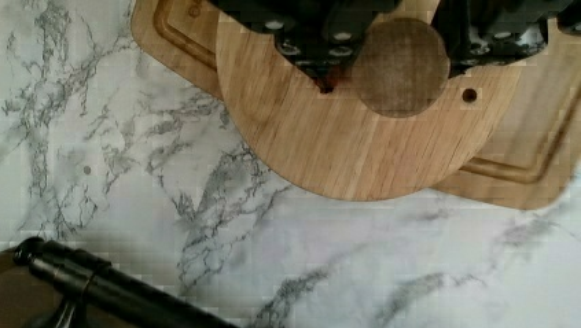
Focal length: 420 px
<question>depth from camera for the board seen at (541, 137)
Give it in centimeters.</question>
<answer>25.6</answer>
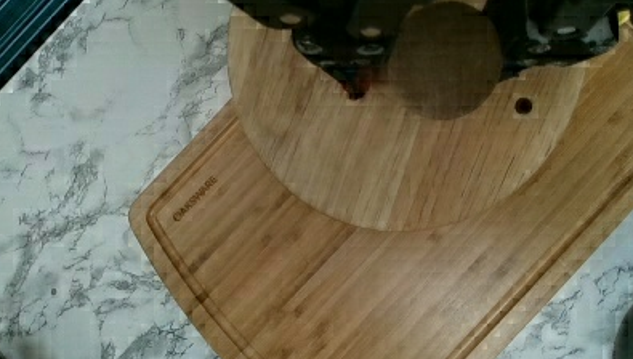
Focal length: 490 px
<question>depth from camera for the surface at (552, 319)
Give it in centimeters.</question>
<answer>37.1</answer>
